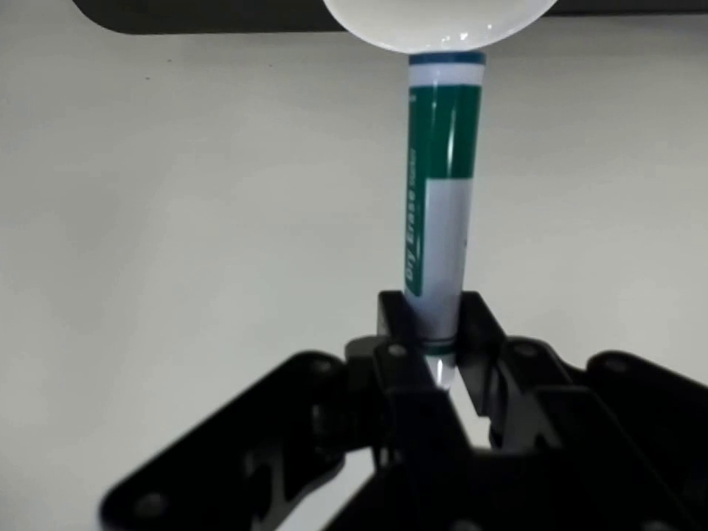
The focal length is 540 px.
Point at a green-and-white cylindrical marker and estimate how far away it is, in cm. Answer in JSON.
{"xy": [445, 72], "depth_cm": 12.8}
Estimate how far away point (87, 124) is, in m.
0.499
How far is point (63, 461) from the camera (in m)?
0.483
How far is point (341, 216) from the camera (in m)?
0.476
